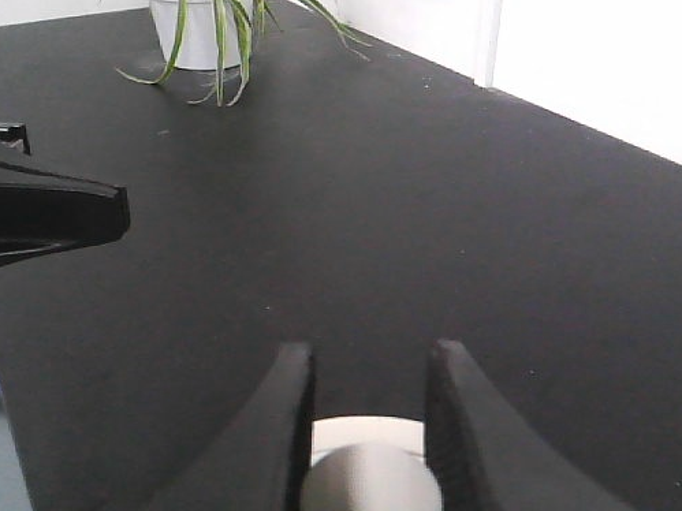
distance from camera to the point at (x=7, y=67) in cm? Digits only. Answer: 108.0
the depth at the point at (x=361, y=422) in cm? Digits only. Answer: 16.1
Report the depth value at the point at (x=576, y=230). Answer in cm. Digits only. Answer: 66.9
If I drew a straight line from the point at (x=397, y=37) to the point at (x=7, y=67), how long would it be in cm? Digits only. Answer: 64.1
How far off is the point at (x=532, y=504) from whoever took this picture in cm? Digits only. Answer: 7.2
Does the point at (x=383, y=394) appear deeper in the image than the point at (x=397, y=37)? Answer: Nope.
